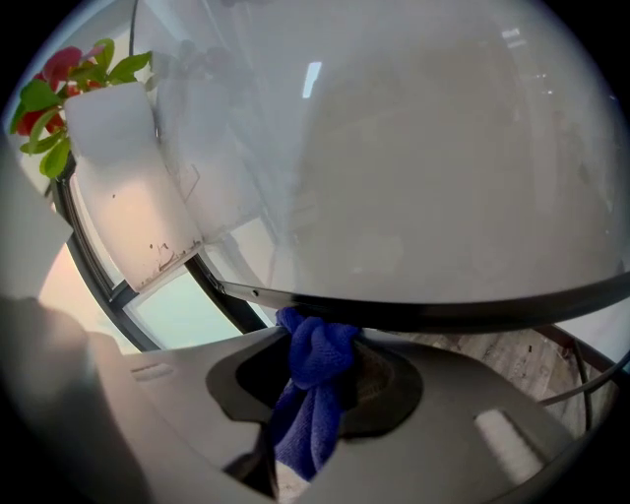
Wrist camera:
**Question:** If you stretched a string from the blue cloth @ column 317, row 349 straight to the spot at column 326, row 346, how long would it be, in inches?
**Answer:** 0.2 in

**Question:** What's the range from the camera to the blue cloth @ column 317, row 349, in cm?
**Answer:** 8.0 cm

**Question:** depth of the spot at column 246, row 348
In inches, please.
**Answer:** 2.6 in

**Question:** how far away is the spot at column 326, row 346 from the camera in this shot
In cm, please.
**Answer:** 8.0 cm

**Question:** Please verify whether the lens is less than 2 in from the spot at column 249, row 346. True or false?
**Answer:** false

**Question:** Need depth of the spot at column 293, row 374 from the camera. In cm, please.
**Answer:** 7.9 cm

